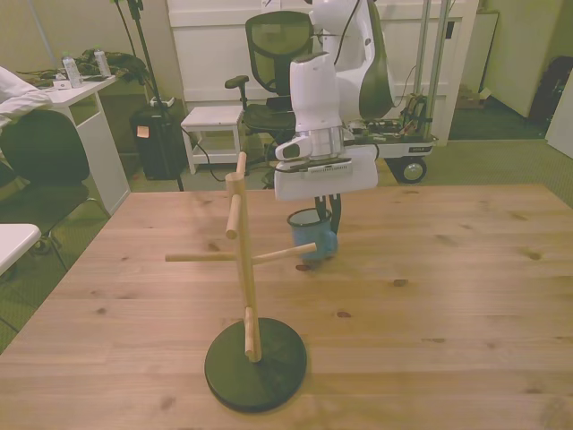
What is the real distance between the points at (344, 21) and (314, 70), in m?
0.215
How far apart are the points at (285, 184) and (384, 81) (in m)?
0.259
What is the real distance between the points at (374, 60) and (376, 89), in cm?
6.8
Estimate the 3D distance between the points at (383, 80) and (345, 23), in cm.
18.7
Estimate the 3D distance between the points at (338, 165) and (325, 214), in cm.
10.0
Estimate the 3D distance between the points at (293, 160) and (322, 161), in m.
0.054
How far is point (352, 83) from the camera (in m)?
0.656
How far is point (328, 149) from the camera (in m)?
0.631
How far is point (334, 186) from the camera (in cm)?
67.5
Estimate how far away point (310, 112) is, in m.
0.619
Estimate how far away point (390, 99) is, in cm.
65.6
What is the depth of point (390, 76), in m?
0.655
